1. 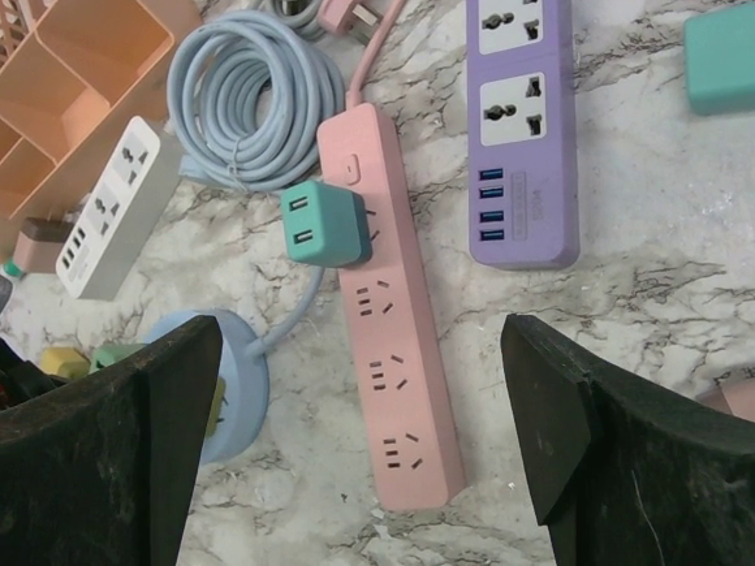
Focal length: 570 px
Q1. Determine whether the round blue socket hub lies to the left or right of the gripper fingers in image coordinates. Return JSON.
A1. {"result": "left"}

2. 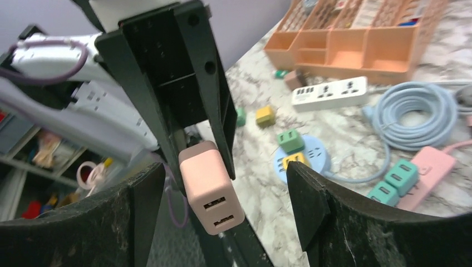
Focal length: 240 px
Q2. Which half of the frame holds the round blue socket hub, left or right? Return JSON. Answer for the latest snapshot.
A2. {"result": "right"}

